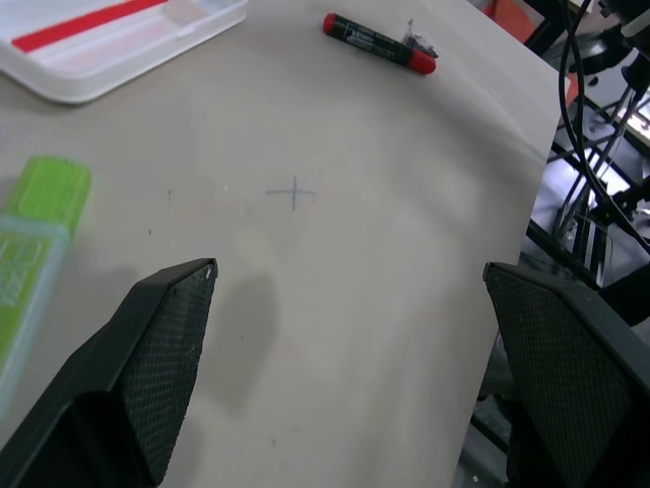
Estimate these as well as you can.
Camera-to-point at (600, 332) range? Answer in cm. Reply in plain English.
It's 6.5 centimeters away.
Roughly how much farther back than the point at (138, 366) is the point at (500, 303)? Answer in cm. Reply in plain English.
3.6 centimeters.
From this vantage point, how far off is the point at (242, 38)? Answer in cm. Reply in plain English.
The point at (242, 38) sits about 27.8 centimeters away.
Along the viewing direction, how far away is the point at (174, 301)? Answer in cm. Reply in plain English.
Estimated at 7.6 centimeters.
What is the distance between the camera and the point at (46, 206)? Answer in cm. Reply in plain English.
14.4 centimeters.
